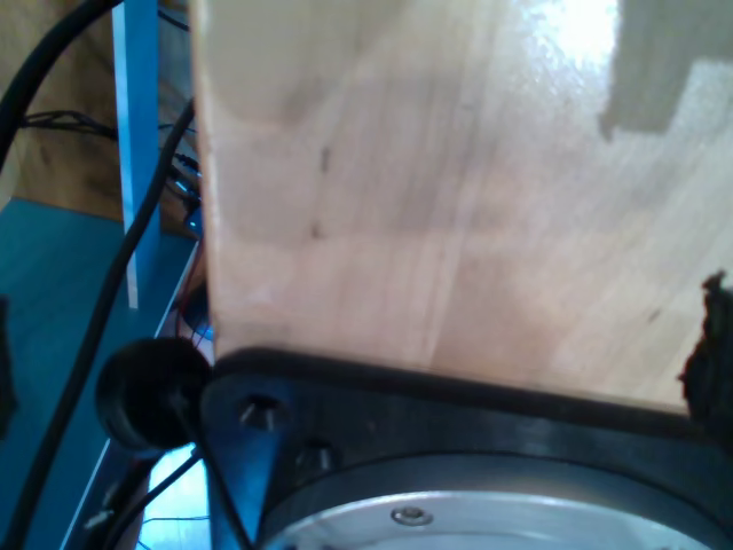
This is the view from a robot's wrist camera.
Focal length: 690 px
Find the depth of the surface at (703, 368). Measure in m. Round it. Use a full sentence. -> The camera sees the surface at (703, 368) at a depth of 0.13 meters.
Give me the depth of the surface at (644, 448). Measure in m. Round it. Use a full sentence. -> The surface at (644, 448) sits 0.13 meters from the camera.
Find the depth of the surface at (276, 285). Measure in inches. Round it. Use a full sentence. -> Along the camera's viewing axis, the surface at (276, 285) is 5 inches out.
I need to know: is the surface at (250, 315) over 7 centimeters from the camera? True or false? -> True
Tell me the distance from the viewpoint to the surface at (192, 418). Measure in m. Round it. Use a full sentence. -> In camera coordinates, the surface at (192, 418) has a depth of 0.14 meters.
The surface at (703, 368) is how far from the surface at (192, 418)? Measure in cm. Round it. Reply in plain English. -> Straight-line distance, the surface at (192, 418) to the surface at (703, 368): 10 centimeters.
